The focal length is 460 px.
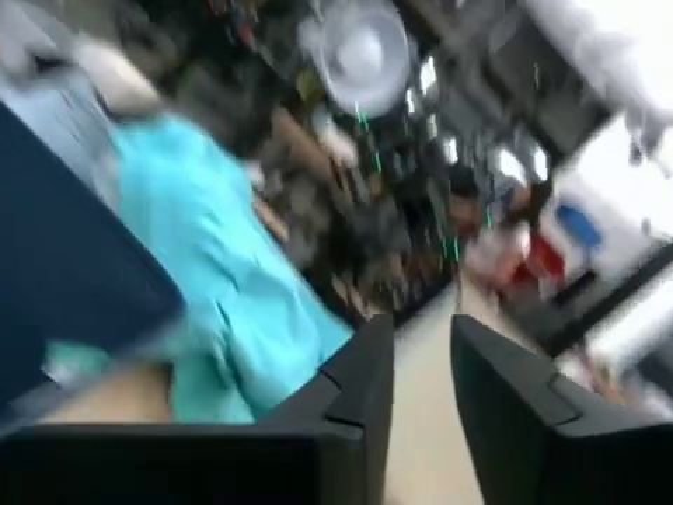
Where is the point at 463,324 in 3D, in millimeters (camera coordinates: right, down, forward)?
(26, 15, 92)

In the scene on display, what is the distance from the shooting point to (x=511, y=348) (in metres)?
0.08

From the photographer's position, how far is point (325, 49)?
0.64m

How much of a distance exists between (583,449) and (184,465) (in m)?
0.04

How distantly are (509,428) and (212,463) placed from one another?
1.74 inches

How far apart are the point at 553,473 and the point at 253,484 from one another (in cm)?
3.5

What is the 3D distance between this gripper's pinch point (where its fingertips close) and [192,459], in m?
0.08

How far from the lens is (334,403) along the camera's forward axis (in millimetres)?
64

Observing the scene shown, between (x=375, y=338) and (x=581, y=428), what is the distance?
42 millimetres

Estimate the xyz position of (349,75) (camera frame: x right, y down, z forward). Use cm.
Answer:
(2.1, -25.8, 66.2)

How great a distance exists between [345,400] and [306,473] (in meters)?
0.03

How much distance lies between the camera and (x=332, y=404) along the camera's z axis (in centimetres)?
6.3

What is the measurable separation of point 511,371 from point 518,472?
1.6cm

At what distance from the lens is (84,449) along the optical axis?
0.04 metres

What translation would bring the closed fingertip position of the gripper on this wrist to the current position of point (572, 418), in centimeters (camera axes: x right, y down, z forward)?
(1.1, 0.2, -5.2)

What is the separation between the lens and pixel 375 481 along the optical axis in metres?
0.07

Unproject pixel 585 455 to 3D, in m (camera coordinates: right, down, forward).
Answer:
(0.025, 0.021, 0.043)

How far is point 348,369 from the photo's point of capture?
0.245 feet

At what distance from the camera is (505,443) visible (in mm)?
65

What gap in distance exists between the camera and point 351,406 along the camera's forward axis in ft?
0.21
